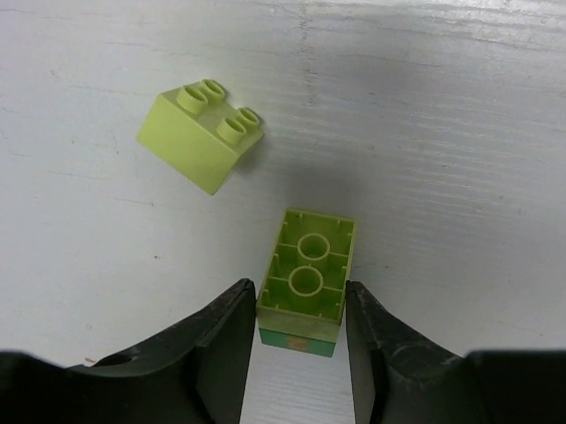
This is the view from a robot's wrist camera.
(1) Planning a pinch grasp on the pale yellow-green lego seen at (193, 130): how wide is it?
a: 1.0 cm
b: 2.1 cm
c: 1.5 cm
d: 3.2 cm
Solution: d
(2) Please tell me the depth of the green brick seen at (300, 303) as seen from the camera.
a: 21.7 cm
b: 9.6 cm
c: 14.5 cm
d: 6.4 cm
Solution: c
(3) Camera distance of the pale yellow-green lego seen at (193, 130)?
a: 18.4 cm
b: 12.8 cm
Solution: b
